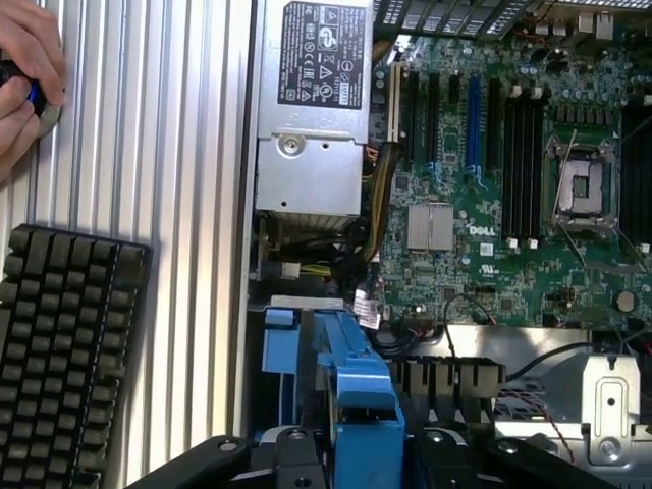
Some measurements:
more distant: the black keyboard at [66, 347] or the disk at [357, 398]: black keyboard
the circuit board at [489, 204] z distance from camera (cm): 39.1
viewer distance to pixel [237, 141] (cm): 40.1
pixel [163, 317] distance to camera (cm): 39.4
